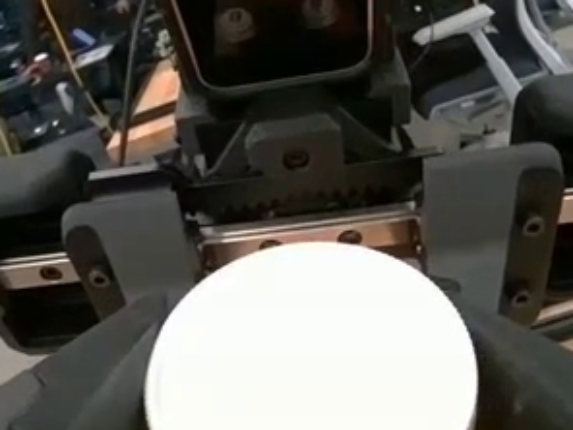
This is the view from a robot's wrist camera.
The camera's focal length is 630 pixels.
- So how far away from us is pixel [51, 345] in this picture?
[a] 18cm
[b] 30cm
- a
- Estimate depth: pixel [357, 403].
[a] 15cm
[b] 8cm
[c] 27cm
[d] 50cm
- b
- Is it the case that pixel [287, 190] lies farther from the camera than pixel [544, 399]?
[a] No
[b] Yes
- b
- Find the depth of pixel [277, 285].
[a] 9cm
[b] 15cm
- a
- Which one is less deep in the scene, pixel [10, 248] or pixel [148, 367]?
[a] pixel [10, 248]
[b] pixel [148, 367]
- b
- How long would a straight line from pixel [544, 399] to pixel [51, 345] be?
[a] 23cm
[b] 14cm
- b
